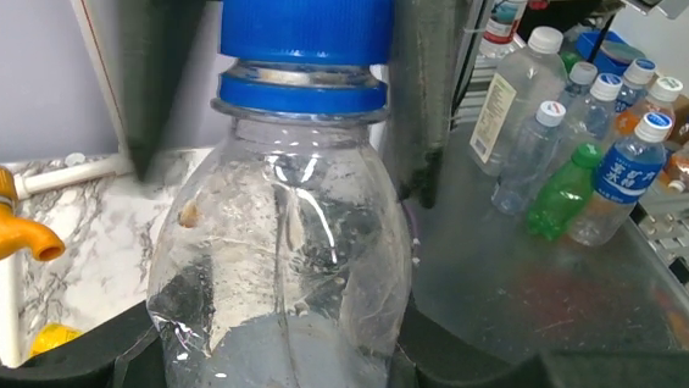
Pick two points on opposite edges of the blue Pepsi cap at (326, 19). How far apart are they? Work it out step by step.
Real size ~ 2.8 cm
Opposite edges: (222, 15), (391, 22)
Apparent size = sqrt((391 - 222)**2 + (22 - 15)**2) = 169 px
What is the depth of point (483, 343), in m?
0.587
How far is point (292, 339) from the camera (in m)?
0.080
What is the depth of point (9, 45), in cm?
67.2
